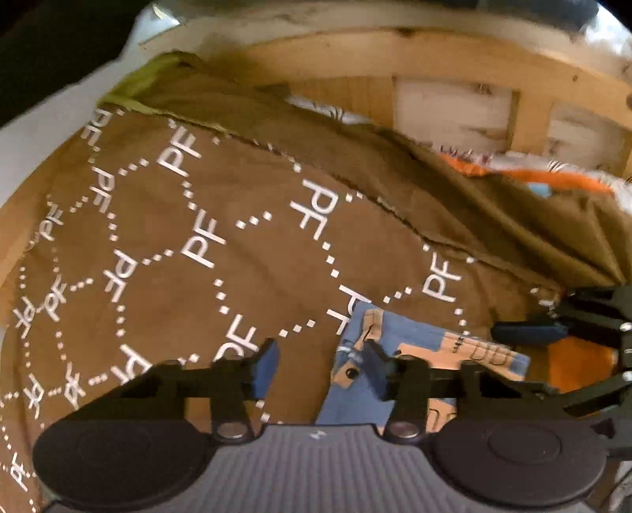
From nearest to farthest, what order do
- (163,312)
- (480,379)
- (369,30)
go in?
(480,379) → (163,312) → (369,30)

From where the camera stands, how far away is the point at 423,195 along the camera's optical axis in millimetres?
214

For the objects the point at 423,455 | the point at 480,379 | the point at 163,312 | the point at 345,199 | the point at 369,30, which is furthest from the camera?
the point at 369,30

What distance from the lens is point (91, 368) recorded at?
157 millimetres

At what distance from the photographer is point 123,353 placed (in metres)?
0.158

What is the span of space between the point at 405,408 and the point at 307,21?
14.63 inches

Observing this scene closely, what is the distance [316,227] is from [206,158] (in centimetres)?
9.6

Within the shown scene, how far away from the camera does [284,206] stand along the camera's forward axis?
0.191 m

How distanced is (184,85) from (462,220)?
0.261 meters

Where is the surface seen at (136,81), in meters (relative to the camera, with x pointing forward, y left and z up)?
(0.191, 0.171, 0.179)

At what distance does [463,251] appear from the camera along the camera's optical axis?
0.199 m

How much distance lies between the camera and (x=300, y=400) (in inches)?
6.62

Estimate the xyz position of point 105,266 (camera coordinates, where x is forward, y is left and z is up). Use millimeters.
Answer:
(179, 161, 5)

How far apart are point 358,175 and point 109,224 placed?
7.79 inches

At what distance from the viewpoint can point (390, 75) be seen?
272 mm

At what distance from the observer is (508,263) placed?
0.190 m

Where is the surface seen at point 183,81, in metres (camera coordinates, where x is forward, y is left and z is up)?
(0.201, 0.121, 0.171)

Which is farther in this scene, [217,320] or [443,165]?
[443,165]

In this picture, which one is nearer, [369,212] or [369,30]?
[369,212]

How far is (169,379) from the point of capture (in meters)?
0.079

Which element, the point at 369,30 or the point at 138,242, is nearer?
the point at 138,242

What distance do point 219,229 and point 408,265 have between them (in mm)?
132

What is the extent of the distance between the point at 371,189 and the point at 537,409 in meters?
0.175
